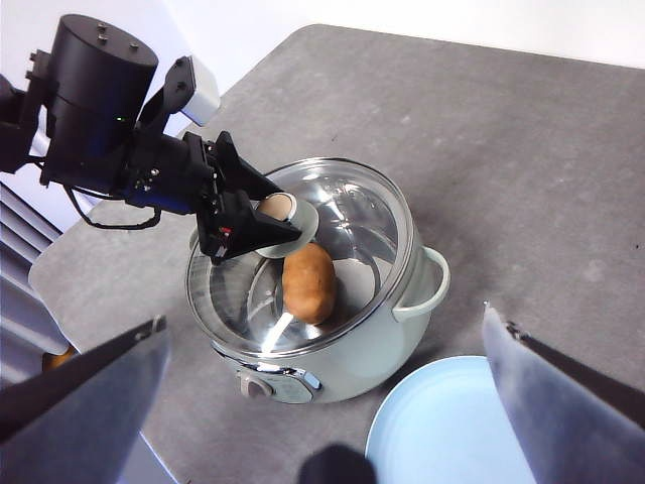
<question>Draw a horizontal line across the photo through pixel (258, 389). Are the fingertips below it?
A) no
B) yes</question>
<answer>A)</answer>
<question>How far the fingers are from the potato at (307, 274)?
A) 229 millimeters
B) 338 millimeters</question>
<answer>B)</answer>
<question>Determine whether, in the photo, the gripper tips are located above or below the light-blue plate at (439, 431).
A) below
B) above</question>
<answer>B)</answer>
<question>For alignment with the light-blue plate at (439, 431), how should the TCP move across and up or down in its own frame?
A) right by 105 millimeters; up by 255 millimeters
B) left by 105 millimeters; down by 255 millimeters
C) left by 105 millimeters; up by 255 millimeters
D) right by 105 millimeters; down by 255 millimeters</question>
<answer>D)</answer>
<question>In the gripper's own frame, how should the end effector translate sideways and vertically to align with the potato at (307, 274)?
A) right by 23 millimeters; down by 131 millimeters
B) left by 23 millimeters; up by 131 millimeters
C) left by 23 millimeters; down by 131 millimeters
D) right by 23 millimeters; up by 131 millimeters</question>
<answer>C)</answer>
